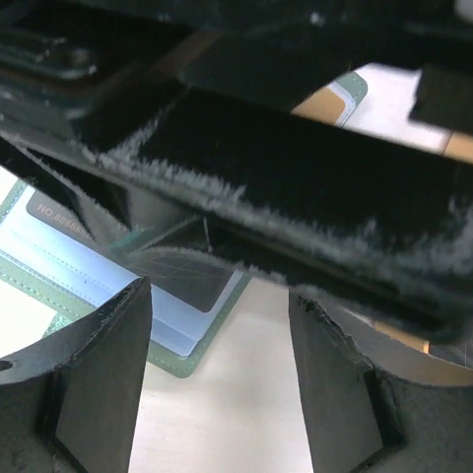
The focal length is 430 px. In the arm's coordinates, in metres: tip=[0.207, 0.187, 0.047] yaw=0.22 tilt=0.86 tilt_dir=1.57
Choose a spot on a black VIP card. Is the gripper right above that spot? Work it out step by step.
Black VIP card: pixel (192, 280)
Where the gripper would land: (196, 270)
Offset right in the image ≈ -0.003 m
Offset up in the image ≈ -0.003 m
Image right, in the arm's axes = (cos(yaw), sin(yaw)) = (cos(0.22), sin(0.22)) = (0.976, 0.218)
Image up, in the arm's axes = (-sin(yaw), cos(yaw)) = (-0.218, 0.976)
Move = offset right × image right + offset up × image up = -0.003 × (0.976, 0.218) + (-0.003) × (-0.218, 0.976) = (-0.002, -0.004) m
New position = tip + move = (0.207, 0.187) + (-0.002, -0.004) = (0.205, 0.183) m
Length of the move = √((-0.002)² + (-0.004)²) = 0.004 m
Lined up (within 0.02 m)? 0.004 < 0.02, so yes
